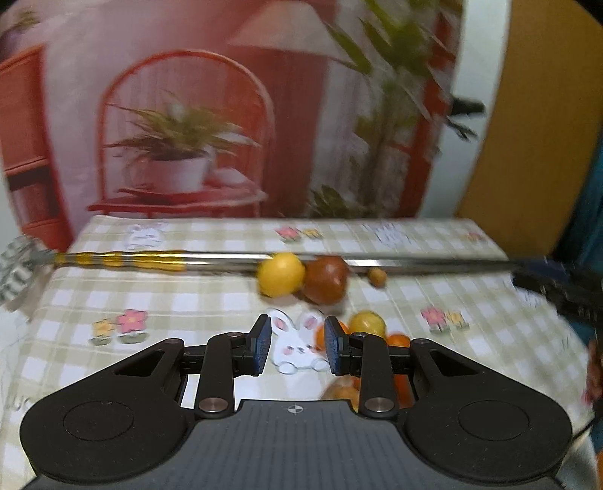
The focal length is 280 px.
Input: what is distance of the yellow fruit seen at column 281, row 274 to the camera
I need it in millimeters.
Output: 339 mm
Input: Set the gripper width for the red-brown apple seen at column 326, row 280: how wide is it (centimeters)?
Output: 5.4 cm
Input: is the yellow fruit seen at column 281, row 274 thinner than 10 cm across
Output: Yes
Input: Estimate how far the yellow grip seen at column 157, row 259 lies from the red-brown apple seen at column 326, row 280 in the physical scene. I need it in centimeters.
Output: 23.6 cm
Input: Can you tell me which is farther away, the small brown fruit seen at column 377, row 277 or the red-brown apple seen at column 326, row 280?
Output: The small brown fruit
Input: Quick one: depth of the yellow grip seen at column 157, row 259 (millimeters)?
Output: 364 mm
